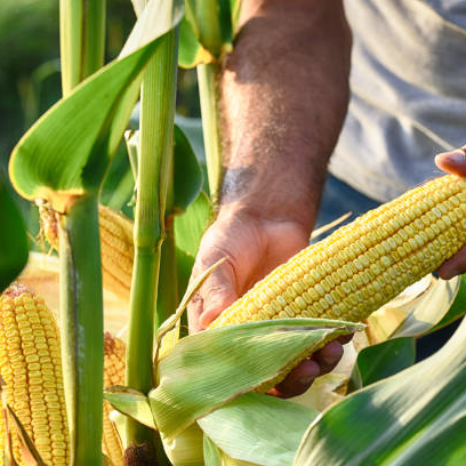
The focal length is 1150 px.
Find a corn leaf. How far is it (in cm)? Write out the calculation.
Pixel: (231, 364)
Opposite edges: (151, 403), (361, 326)
Size in the image = √((361 - 151)² + (403 - 326)²) = 224 px
Actual size ≈ 13.4 cm
Depth = focal length × actual size / size in the image = 1150 × 13.4 / 224 = 68.8 cm
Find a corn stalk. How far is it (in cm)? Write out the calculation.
Pixel: (150, 230)
Opposite edges: (133, 463), (170, 34)
Size in the image = √((170 - 133)² + (463 - 34)²) = 431 px
Actual size ≈ 26.2 cm
Depth = focal length × actual size / size in the image = 1150 × 26.2 / 431 = 69.9 cm
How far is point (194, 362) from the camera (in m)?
0.694
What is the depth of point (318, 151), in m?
1.038
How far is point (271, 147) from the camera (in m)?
1.012
